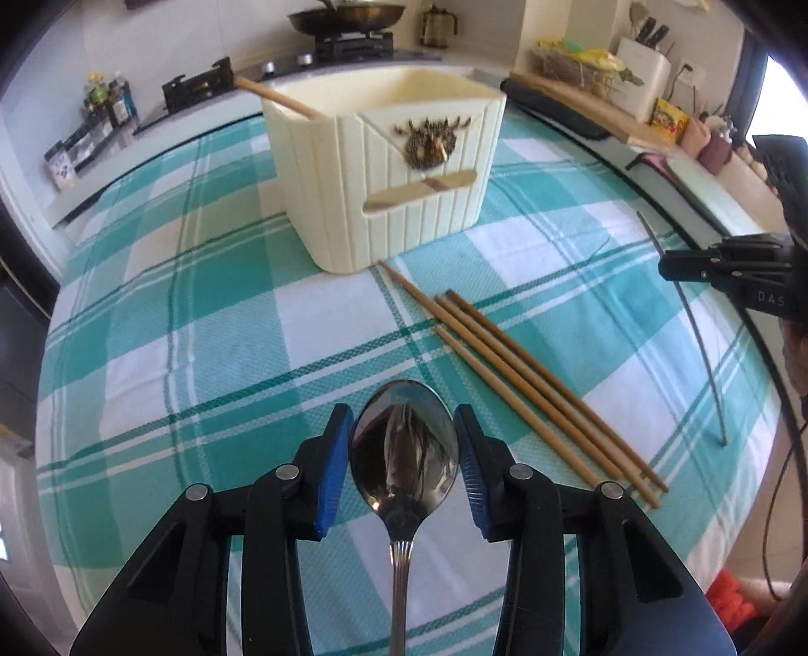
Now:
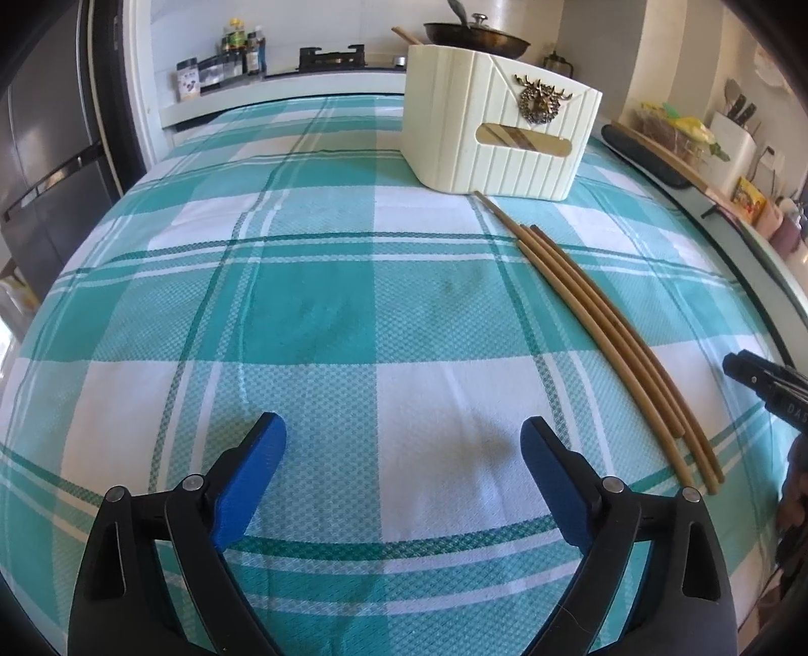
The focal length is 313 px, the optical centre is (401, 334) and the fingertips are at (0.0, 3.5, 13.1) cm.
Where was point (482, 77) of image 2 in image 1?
[353, 149]
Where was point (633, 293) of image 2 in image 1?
[564, 332]
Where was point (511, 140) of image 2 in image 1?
[405, 193]
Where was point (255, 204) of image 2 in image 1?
[169, 357]
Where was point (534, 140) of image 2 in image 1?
[432, 183]
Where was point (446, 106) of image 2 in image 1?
[318, 193]
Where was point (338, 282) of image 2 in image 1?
[282, 449]
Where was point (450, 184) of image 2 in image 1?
[350, 266]
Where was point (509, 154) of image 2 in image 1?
[406, 211]
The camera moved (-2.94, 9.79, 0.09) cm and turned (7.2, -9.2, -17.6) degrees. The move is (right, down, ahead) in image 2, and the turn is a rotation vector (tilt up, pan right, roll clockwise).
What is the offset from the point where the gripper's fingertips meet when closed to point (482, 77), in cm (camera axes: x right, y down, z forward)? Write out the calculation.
In image 1: (353, 149)
Lens distortion: too large to triangulate
Depth by eye ≈ 16.0 cm
Right of the camera ≈ 5.7 cm
Down from the camera ≈ -18.1 cm
Offset = (right, down, depth) − fingertips = (5.7, -18.1, 16.0) − (0.0, 3.5, 13.1) = (5.7, -21.6, 2.9) cm
Would the fingertips close on that exact spot? no
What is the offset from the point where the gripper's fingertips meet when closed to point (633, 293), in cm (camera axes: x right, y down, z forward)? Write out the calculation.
In image 1: (564, 332)
Lens distortion: too large to triangulate
Depth by eye ≈ 19.0 cm
Right of the camera ≈ 17.8 cm
Down from the camera ≈ -3.1 cm
Offset = (right, down, depth) − fingertips = (17.8, -3.1, 19.0) − (0.0, 3.5, 13.1) = (17.8, -6.6, 5.9) cm
Would the fingertips close on that exact spot? no
